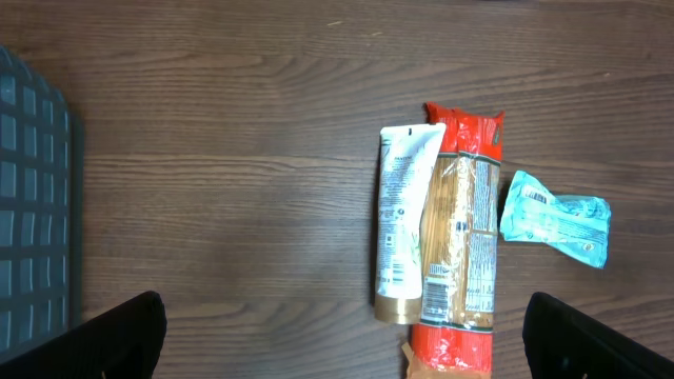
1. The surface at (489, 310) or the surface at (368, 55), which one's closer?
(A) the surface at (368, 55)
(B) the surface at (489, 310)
(B) the surface at (489, 310)
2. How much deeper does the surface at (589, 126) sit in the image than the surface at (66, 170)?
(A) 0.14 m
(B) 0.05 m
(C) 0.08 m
(C) 0.08 m
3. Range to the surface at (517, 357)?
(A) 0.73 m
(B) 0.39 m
(B) 0.39 m
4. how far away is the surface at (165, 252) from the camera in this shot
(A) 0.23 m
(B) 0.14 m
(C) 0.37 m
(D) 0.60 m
(C) 0.37 m
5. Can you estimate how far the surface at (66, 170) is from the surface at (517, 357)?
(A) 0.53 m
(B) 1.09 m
(A) 0.53 m
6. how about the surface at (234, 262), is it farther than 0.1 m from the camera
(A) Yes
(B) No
(A) Yes
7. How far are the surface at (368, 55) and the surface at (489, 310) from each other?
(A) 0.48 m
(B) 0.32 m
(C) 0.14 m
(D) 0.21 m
(B) 0.32 m
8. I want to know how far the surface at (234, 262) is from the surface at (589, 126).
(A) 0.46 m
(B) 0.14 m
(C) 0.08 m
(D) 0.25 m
(A) 0.46 m
